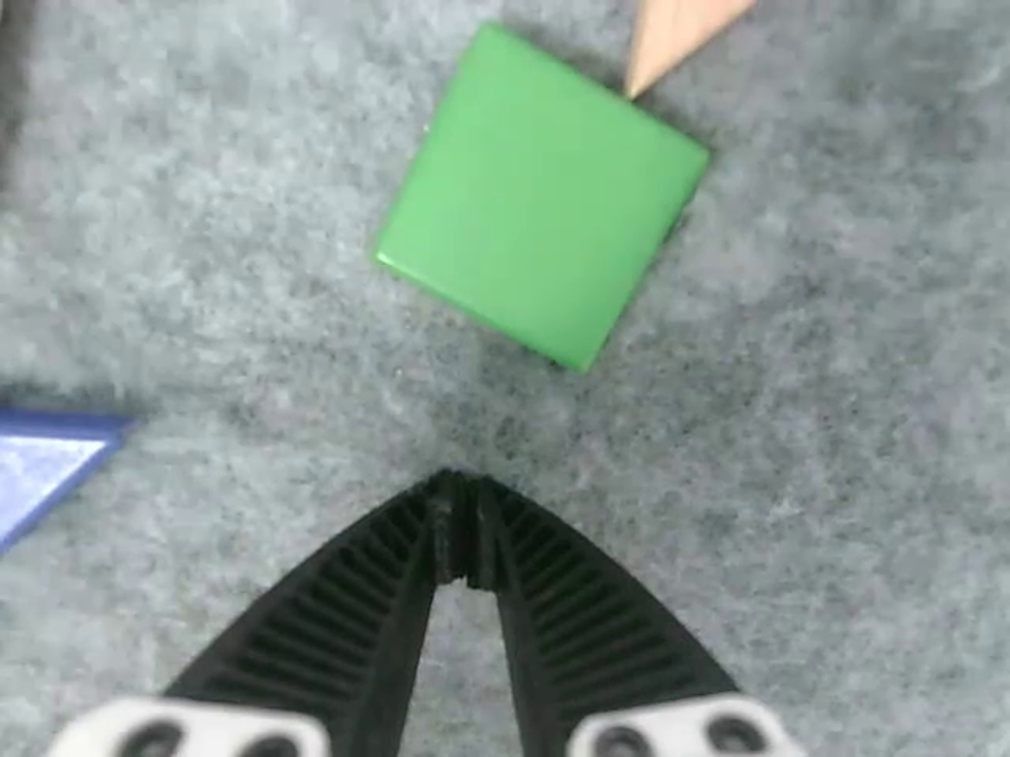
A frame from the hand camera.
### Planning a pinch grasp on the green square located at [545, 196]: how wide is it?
0.034 metres

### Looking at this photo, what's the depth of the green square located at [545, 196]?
0.096 metres

